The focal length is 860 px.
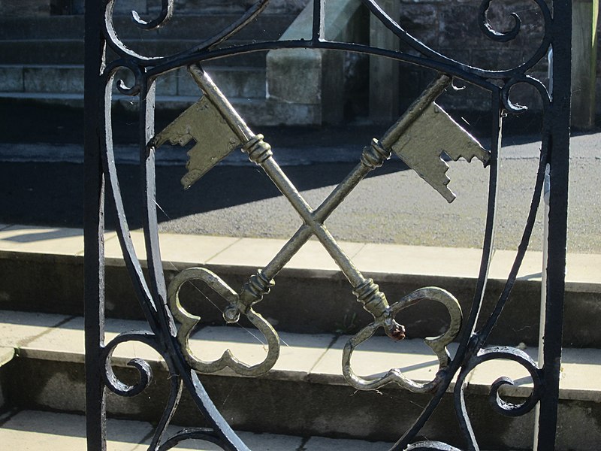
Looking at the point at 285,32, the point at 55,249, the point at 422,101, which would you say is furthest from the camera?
the point at 285,32

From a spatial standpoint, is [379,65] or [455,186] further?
[379,65]

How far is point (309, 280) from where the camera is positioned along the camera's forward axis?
314cm

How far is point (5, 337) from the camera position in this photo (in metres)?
3.15

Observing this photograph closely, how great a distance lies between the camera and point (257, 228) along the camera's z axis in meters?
3.96

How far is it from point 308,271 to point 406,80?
496cm

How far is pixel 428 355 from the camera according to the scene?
291cm

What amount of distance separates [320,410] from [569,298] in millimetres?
941

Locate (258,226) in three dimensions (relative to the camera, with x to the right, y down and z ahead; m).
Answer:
(-0.19, 0.01, 4.00)

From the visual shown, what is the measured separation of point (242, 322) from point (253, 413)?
42 cm

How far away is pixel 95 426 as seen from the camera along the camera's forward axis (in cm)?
193

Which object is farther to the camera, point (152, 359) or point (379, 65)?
point (379, 65)

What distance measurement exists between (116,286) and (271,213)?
116 cm

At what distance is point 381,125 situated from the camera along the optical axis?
7.04m

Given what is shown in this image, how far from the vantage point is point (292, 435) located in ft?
9.43

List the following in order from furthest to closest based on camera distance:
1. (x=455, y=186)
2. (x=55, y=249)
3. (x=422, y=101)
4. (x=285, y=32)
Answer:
(x=285, y=32), (x=455, y=186), (x=55, y=249), (x=422, y=101)

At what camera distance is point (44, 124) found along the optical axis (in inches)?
263

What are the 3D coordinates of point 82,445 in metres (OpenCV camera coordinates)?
(-0.72, 0.72, 2.83)

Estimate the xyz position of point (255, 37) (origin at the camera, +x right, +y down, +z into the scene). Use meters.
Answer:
(-0.43, -1.77, 8.07)

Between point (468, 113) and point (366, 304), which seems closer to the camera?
point (366, 304)

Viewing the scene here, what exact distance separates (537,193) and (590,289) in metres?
1.41

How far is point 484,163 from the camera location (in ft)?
5.59

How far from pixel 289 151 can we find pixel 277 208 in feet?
5.45
